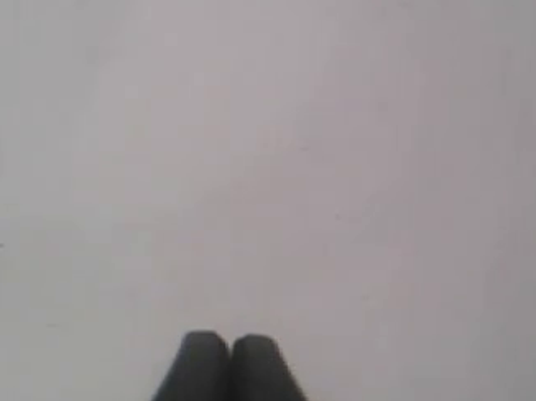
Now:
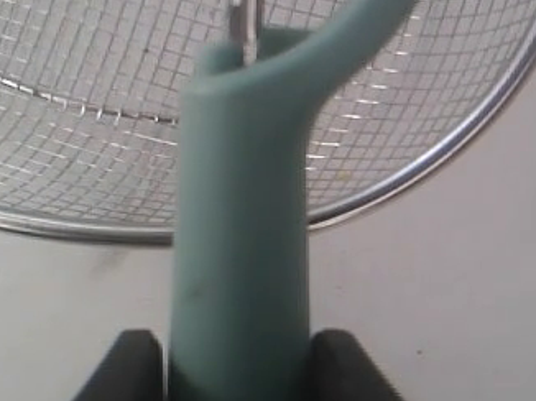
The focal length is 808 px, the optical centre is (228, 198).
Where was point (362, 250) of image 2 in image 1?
out of view
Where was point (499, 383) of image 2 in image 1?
[86, 256]
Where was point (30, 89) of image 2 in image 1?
out of view
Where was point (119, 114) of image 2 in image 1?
out of view
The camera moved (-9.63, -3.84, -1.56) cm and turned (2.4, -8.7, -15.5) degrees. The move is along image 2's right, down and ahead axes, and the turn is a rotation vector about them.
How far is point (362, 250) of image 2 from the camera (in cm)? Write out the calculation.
In image 1: out of view, so can't triangulate
Depth by eye ≈ 27.0 cm
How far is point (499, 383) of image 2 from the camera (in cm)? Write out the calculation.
In image 1: (86, 256)
Lens distortion: small
Without the rotation = (86, 256) rotated by (-2.4, 8.7, 15.5) degrees = (194, 265)
Disparity in x = 194 - 499 = -305 px
Pixels from centre = 194 - 228 = -34 px
Depth = (focal length * move right - pixels from centre * move ahead) / disparity = (808 * (-9.63) - (-34) * (-1.56)) / (-305) = (-7781.04 - 53.04) / (-305) = -7834.08 / (-305) = 25.7 cm
